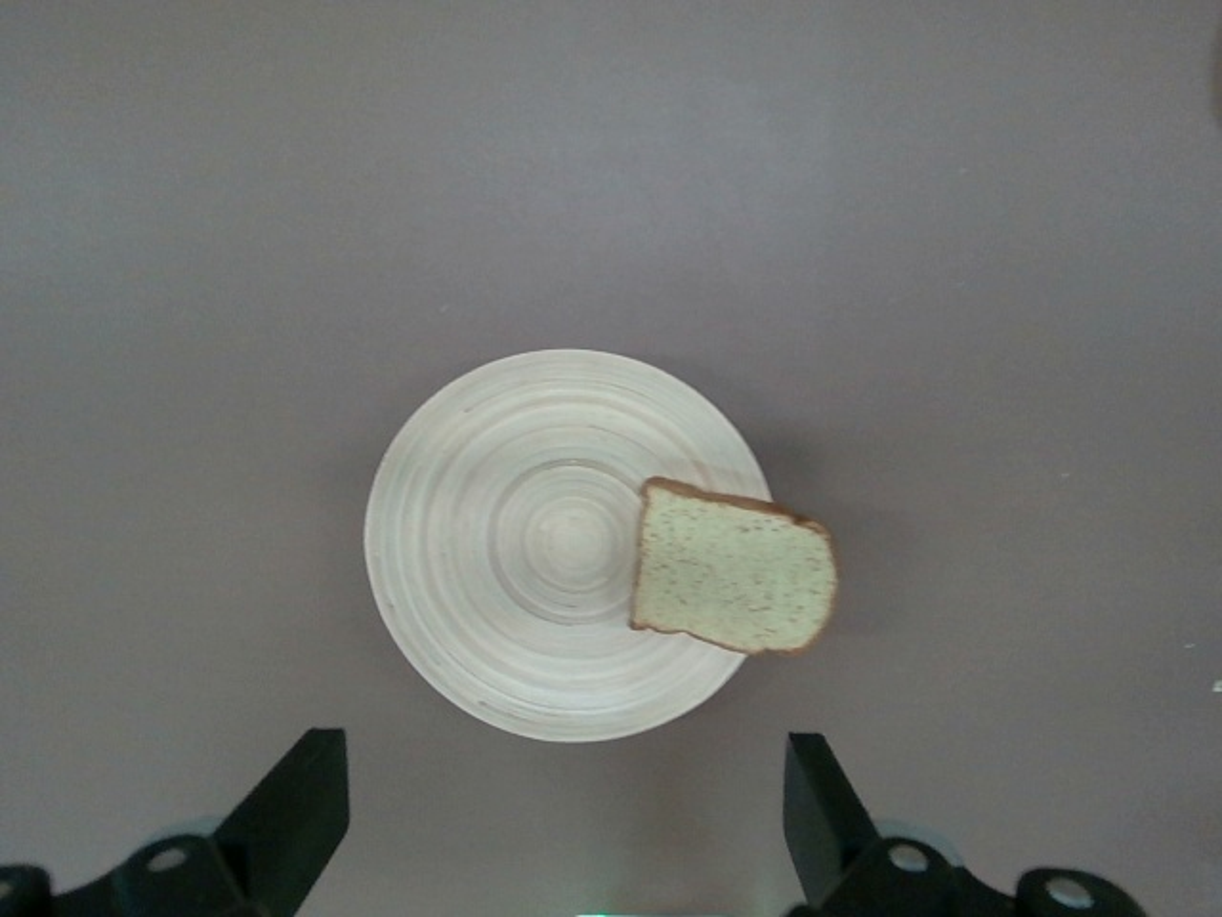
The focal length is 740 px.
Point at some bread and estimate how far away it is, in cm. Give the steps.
Pixel: (736, 572)
Edge pixels: (640, 551), (833, 594)
Size in the image = √((833 − 640)² + (594 − 551)²) = 198 px
Real size ≈ 13.8 cm
Distance from the camera = focal length × real size ÷ size in the image = 740 × 13.8 ÷ 198 = 51.6 cm
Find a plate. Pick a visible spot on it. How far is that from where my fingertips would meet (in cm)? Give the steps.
Where the fingertips would meet: pixel (570, 746), depth ≈ 16.4 cm
Plate: pixel (503, 516), depth ≈ 56.0 cm
Forward = object depth − fingertip depth = 56.0 − 16.4 = 39.6 cm
Right of the fingertips ≈ -7.6 cm
Down from the fingertips ≈ -2.5 cm
Total distance = √(forward² + right² + down²) = √(39.6² + (-7.6)² + (-2.5)²) = 40.4 cm
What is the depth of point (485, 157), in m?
0.508
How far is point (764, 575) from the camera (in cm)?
51.3
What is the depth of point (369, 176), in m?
0.513
